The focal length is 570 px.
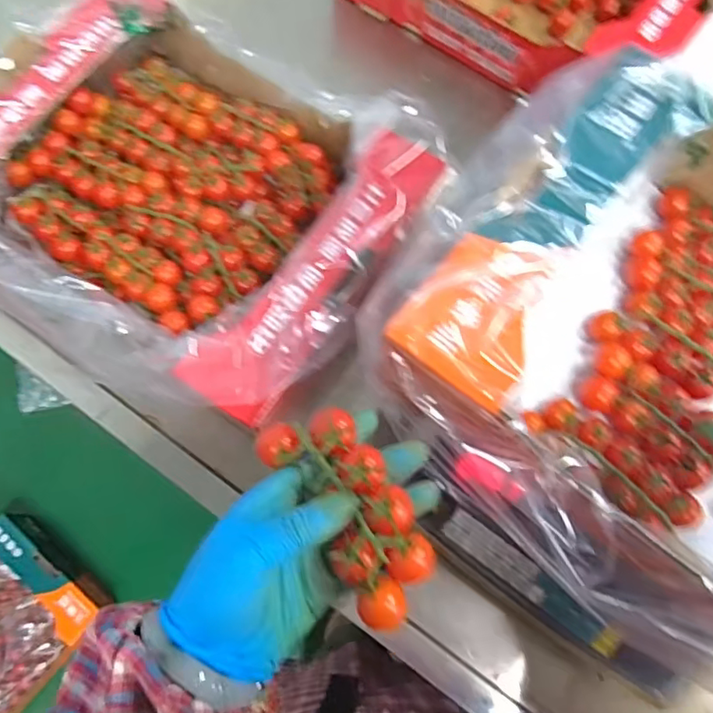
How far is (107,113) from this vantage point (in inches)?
22.62

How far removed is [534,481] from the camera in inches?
13.47

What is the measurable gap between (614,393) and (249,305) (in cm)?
28.5

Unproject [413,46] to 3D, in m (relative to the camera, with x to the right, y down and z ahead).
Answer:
(0.069, -0.371, 0.688)

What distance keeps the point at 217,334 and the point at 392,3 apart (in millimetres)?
467

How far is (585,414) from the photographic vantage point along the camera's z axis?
0.415 meters

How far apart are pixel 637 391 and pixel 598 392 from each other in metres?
0.026

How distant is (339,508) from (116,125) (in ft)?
1.588

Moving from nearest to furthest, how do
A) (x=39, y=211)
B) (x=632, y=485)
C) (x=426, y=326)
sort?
(x=426, y=326)
(x=632, y=485)
(x=39, y=211)

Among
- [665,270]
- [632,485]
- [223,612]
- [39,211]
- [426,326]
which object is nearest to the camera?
[223,612]

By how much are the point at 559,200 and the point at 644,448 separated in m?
0.181

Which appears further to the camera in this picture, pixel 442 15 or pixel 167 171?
pixel 442 15

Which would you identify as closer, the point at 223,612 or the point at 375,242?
the point at 223,612

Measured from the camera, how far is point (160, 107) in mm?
578

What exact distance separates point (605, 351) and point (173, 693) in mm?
343

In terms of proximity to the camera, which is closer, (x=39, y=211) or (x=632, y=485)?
(x=632, y=485)

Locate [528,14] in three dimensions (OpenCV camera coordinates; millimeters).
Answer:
(203, -401, 675)

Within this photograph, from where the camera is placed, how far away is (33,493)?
4.778 feet

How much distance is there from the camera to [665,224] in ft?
1.529

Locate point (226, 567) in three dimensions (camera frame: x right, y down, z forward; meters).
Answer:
(-0.064, 0.105, 0.282)

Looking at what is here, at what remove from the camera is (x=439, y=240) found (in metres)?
0.366

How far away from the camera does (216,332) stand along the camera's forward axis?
45.3 centimetres

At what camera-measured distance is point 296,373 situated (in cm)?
45.1
